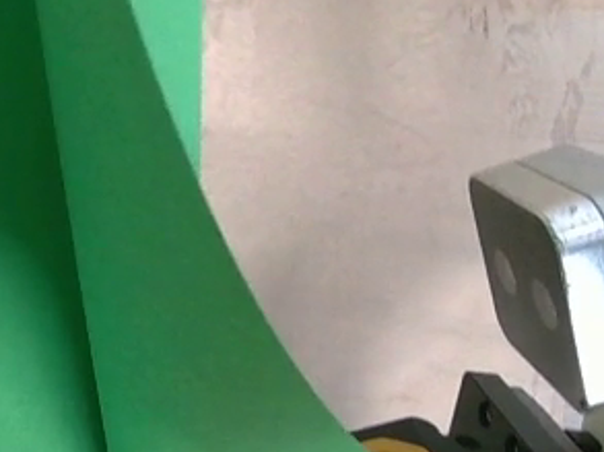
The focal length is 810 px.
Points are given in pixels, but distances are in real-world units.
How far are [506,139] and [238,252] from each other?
0.209 meters

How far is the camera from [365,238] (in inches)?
9.51

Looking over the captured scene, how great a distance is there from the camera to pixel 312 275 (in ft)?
0.699

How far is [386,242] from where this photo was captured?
25.5 centimetres

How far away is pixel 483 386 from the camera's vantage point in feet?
0.685

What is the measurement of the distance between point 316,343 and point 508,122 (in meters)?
0.176

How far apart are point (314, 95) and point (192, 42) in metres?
0.052

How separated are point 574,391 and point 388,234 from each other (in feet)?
0.335

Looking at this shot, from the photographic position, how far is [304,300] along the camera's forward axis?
211mm

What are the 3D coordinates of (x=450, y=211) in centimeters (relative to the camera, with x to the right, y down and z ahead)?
(5.4, -0.5, 30.7)

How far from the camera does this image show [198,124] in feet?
0.519

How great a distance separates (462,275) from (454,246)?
0.75 inches

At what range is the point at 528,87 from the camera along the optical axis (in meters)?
0.379

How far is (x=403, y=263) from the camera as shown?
27.1 centimetres

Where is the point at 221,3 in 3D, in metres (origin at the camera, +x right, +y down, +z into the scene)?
(-0.016, -0.044, 0.160)

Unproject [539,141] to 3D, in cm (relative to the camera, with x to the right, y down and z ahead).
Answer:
(11.4, -4.1, 41.0)

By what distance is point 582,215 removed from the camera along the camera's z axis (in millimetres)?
147

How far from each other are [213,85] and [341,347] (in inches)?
4.03
